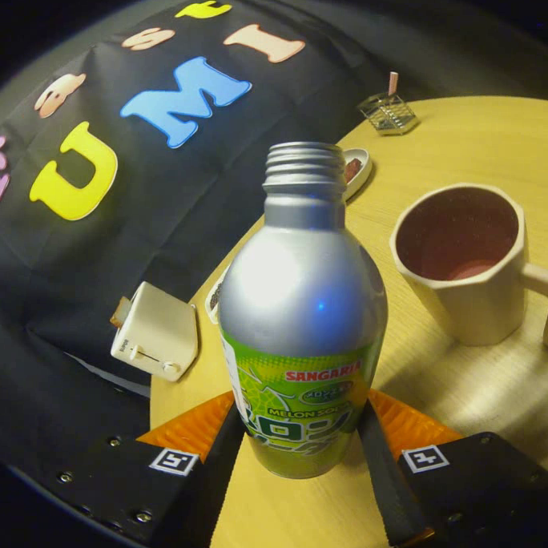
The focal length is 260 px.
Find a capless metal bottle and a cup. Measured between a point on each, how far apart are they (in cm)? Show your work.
Capless metal bottle: at (302, 296), depth ≈ 7.6 cm
Cup: at (476, 301), depth ≈ 11.1 cm
Offset across the image ≈ 8.8 cm
Depth offset = 11.1 - 7.6 = 3.5 cm
Straight-line distance = √(offset across the image² + depth offset²) = √(8.8² + 3.5²) = 9.5 cm
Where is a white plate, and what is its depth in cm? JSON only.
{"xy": [352, 153], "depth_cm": 45.8}
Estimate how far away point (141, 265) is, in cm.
67.3
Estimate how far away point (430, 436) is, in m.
0.08
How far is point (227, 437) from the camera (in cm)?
9.6
